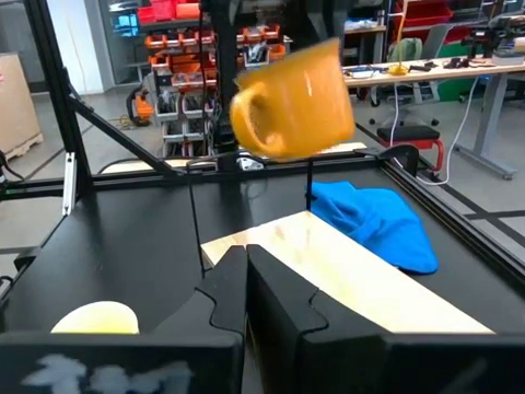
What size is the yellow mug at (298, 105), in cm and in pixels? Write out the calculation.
Real size ≈ 11.8 cm
Endpoints: (233, 129), (346, 88)
Size in pixels = √((346 - 233)² + (129 - 88)²) = 120 px
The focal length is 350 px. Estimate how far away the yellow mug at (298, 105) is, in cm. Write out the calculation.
Depth = focal length · real size / size in pixels = 350 · 11.8 / 120 = 34.4 cm
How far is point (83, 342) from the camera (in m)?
0.034
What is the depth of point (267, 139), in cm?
34.5
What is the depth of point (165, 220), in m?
0.701
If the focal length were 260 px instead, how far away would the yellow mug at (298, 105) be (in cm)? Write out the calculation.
Depth = focal length · real size / size in pixels = 260 · 11.8 / 120 = 25.6 cm
